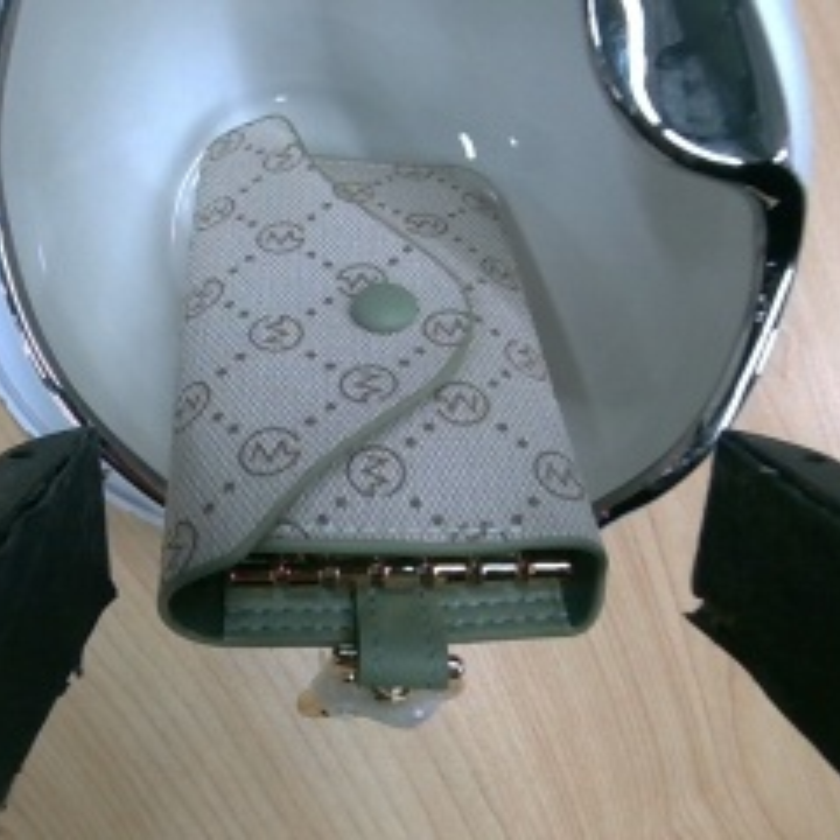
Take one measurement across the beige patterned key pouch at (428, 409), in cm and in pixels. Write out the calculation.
True size ≈ 5.6 cm
Opposite edges: (179, 389), (563, 421)
Size in the image = sqrt((563 - 179)^2 + (421 - 389)^2) = 385 px
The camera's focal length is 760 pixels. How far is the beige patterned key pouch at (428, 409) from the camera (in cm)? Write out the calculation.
Distance = focal length * true size / size in the image = 760 * 5.6 / 385 = 11.1 cm
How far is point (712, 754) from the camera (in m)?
0.254
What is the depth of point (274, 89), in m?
0.168
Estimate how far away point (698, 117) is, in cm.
9.7
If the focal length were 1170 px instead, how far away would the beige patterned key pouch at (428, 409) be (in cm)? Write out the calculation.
Distance = focal length * true size / size in the image = 1170 * 5.6 / 385 = 17.0 cm
